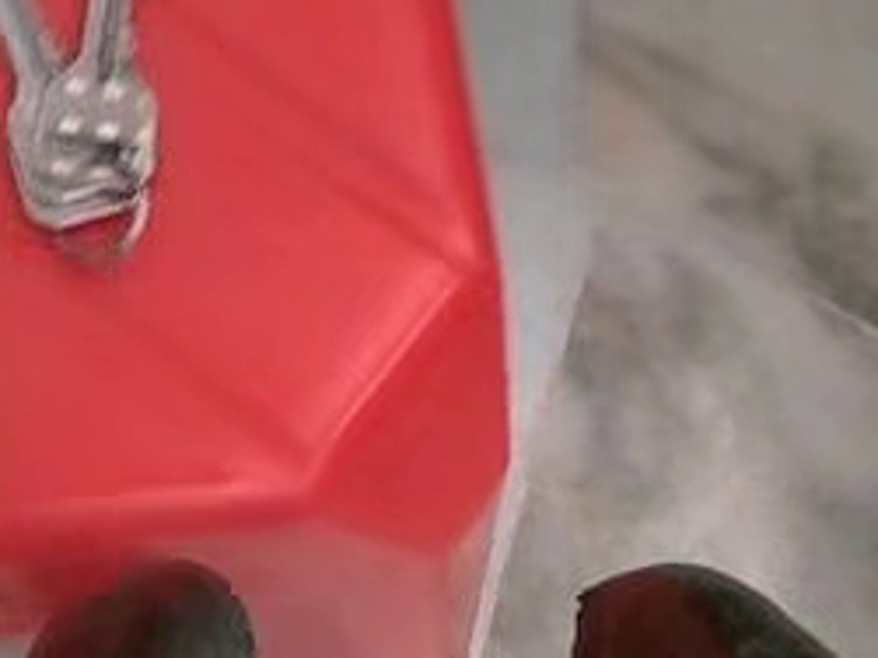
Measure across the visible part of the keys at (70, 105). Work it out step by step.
Physical span ≈ 2.4 cm
Opposite edges: (10, 117), (151, 91)
Apparent span = √((151 - 10)² + (117 - 91)²) = 143 px
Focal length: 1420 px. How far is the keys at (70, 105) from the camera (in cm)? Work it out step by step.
Distance from the camera = focal length · physical span / apparent span = 1420 · 2.4 / 143 = 23.8 cm
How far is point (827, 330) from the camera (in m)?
0.72
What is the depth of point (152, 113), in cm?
23.7
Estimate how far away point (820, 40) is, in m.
0.78
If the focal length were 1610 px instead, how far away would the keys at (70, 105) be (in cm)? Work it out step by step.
Distance from the camera = focal length · physical span / apparent span = 1610 · 2.4 / 143 = 27.0 cm
